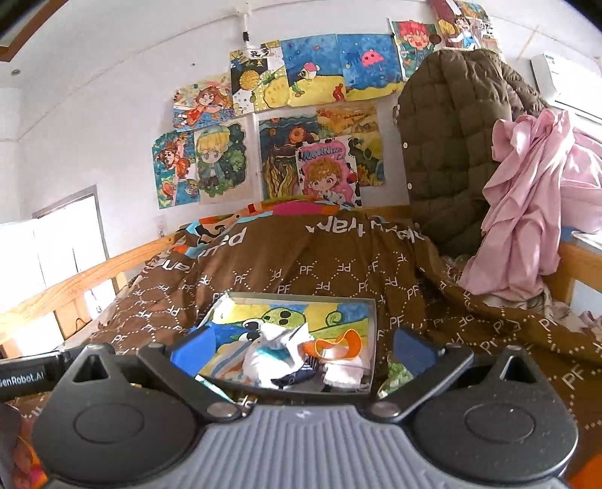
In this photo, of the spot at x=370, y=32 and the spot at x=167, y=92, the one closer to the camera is the spot at x=370, y=32.
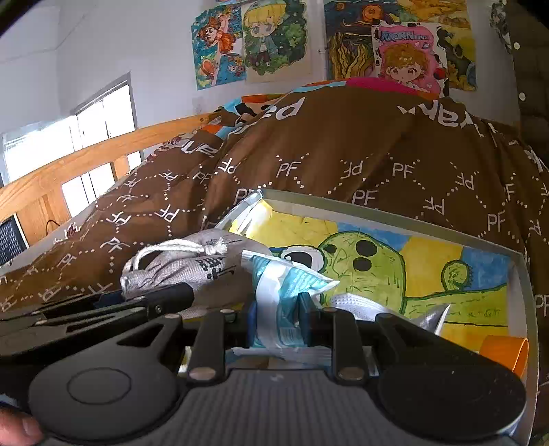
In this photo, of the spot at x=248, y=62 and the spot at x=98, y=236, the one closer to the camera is the spot at x=98, y=236.
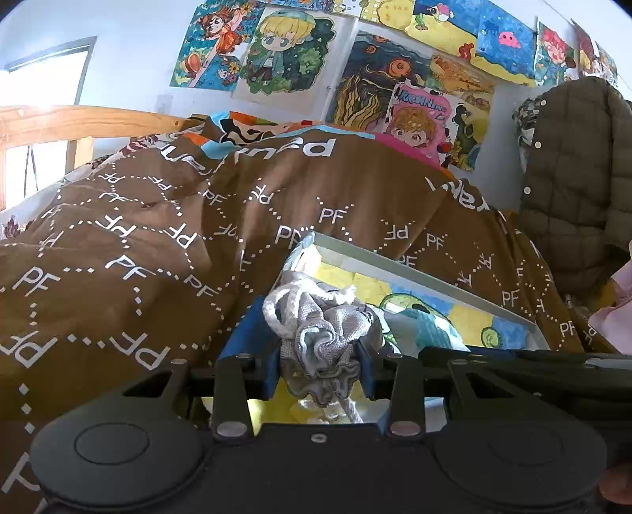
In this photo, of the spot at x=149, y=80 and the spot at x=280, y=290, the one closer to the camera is the spot at x=280, y=290.
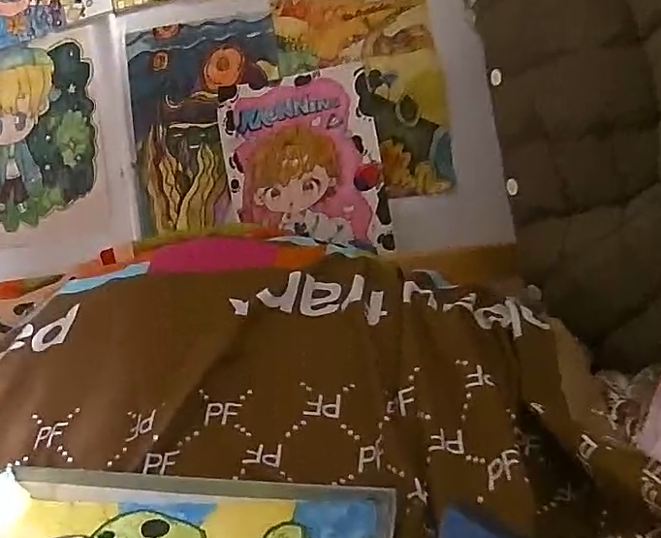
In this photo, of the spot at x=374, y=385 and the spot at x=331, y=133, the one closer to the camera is the spot at x=374, y=385.
